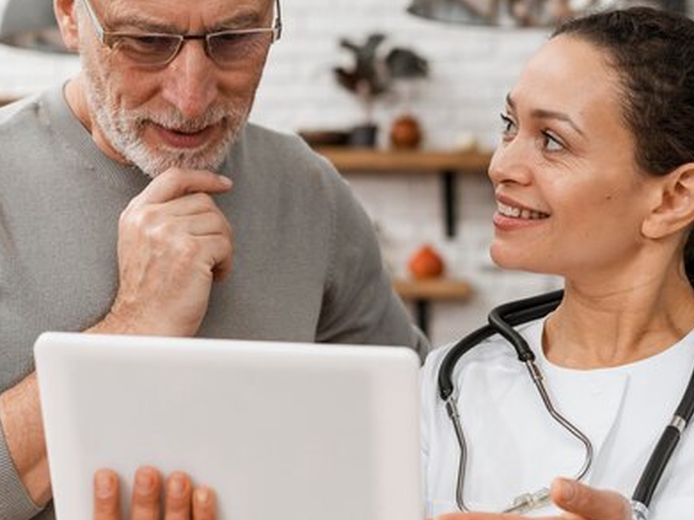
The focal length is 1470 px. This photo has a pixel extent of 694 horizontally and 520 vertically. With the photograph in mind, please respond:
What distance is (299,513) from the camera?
1269 mm

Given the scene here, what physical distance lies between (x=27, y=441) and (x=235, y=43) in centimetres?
50

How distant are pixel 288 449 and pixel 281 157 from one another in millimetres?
819

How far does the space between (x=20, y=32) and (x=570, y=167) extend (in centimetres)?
245

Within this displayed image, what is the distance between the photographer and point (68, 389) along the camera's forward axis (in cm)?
126

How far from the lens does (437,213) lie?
5.32m

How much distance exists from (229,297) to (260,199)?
0.51ft

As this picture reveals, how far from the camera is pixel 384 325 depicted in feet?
6.82

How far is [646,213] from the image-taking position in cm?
166

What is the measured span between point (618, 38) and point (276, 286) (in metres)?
0.54

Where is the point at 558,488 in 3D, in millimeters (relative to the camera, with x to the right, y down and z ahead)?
(173, 187, 1213)

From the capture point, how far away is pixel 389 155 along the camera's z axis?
505 cm

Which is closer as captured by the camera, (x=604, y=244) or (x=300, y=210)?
(x=604, y=244)

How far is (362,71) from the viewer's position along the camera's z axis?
202 inches

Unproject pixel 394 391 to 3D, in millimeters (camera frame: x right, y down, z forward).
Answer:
(39, 106, 1197)

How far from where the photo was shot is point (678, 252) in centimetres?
173

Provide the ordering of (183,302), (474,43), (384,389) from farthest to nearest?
(474,43), (183,302), (384,389)

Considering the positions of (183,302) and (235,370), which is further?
(183,302)

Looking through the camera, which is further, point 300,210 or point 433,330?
point 433,330

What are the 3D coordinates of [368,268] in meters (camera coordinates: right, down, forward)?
(0.03, 0.01, 2.06)

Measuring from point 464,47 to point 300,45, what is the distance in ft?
1.93

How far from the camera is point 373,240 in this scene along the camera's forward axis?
2102 millimetres

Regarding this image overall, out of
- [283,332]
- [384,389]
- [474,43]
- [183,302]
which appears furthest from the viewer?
[474,43]
